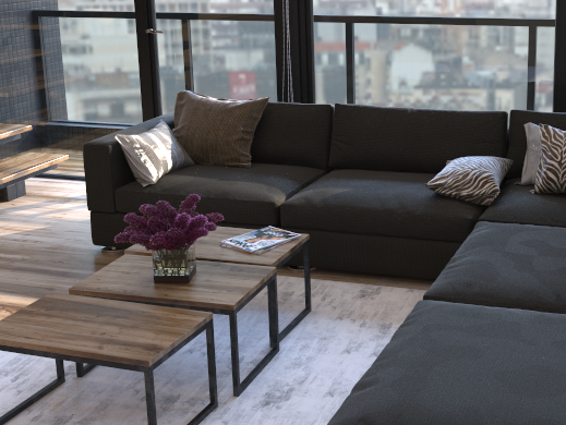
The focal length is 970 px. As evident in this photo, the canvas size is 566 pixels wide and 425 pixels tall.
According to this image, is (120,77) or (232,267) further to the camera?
(120,77)

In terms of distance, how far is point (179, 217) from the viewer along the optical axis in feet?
11.6

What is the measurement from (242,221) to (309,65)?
4.66 ft

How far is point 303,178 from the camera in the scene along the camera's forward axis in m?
5.10

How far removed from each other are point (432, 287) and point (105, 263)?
6.77 ft

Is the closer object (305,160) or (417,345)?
(417,345)

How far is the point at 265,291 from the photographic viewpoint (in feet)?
14.7

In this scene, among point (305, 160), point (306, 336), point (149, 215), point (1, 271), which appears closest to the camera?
point (149, 215)

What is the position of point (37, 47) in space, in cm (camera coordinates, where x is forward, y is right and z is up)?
(652, -160, 109)

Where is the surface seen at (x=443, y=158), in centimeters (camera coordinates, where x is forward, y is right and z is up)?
(497, 83, 28)

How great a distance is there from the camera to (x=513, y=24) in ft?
17.3

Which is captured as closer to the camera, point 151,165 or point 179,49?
point 151,165

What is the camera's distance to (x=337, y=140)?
5.22 meters

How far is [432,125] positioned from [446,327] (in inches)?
82.9

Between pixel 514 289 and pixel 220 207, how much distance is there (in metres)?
1.82

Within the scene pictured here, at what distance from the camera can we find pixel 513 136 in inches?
192

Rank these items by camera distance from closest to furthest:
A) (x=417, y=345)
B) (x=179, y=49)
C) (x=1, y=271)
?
(x=417, y=345), (x=1, y=271), (x=179, y=49)

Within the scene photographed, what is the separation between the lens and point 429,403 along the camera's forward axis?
259 centimetres

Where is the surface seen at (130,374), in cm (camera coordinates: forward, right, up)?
(373, -56, -60)

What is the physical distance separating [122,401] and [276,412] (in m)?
0.56

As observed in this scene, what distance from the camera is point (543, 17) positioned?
17.0 ft

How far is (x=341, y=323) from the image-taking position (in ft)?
13.4

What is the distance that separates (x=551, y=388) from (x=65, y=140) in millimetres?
4661
